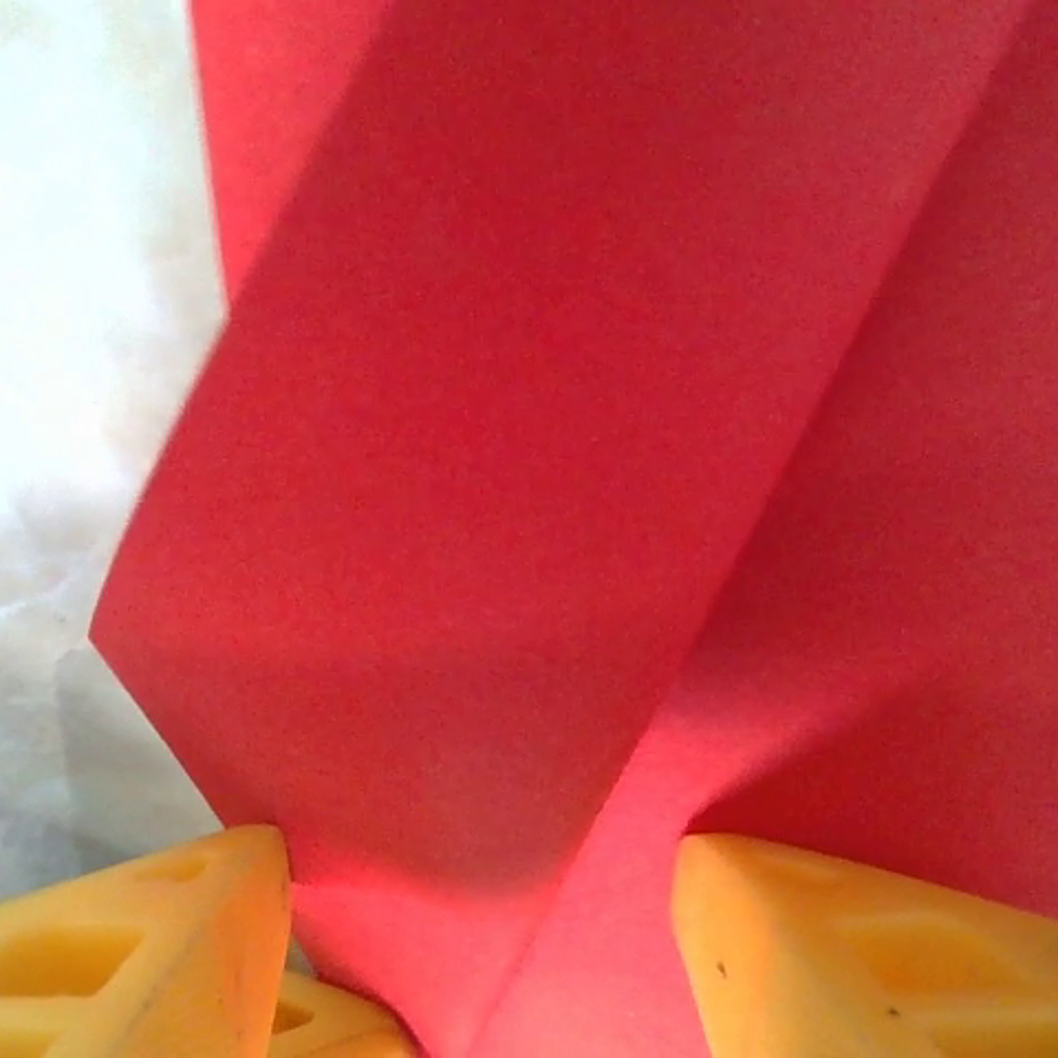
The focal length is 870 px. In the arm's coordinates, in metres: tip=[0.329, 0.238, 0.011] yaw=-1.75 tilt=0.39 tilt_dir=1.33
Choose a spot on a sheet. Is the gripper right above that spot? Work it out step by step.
Sheet: at (510, 439)
Going straight down, the gripper lands at: (499, 855)
Gap right in the picture ≈ -0.001 m
Gap up in the picture ≈ 0.048 m
Picture right, in the arm's axes = (cos(yaw), sin(yaw)) = (cos(-1.75), sin(-1.75)) = (-0.178, -0.984)
Picture up, in the arm's axes = (-sin(yaw), cos(yaw)) = (0.984, -0.178)
Move = gap right × picture right + gap up × picture up = -0.001 × (-0.178, -0.984) + 0.048 × (0.984, -0.178) = (0.047, -0.008) m
Target = tip + move = (0.329, 0.238) + (0.047, -0.008) = (0.376, 0.230) m
Distance to move = √(0.047² + (-0.008)²) = 0.048 m
Lined up (within 0.02 m)? 0.048 ≥ 0.02, so no
